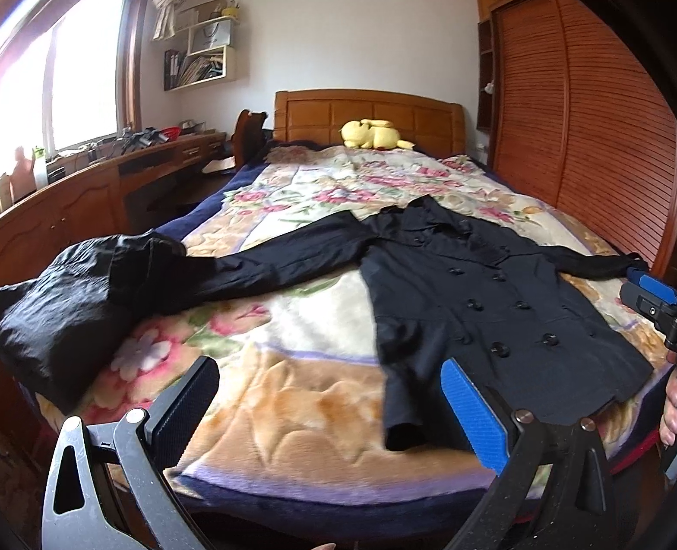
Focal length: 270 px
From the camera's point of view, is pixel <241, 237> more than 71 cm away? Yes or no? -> no
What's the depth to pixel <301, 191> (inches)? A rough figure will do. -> 34 in
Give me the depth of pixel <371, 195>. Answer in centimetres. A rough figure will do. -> 82 cm
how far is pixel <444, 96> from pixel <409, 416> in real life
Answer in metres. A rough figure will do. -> 2.15 m
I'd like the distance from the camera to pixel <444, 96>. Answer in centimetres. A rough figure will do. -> 156 cm
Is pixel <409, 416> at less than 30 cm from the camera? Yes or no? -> yes
